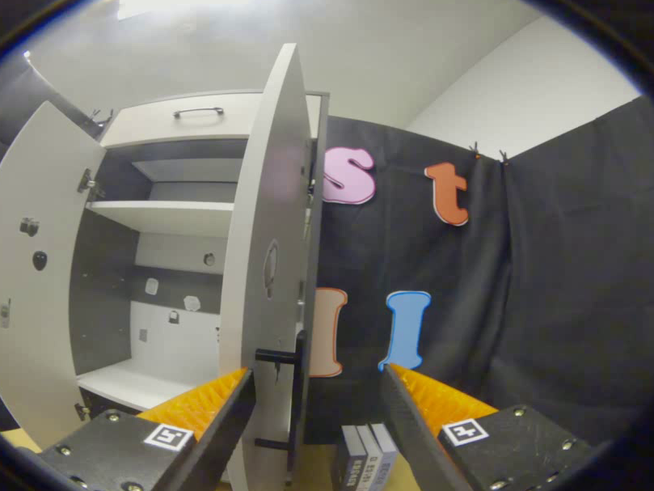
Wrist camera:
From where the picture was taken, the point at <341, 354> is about 30.0 inches away.
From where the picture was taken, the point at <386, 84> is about 61.3 inches away.
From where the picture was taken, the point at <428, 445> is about 2.3 inches away.
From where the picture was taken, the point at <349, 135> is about 35.8 inches away.
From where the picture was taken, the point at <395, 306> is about 31.3 inches away.
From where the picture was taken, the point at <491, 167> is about 35.5 inches away.
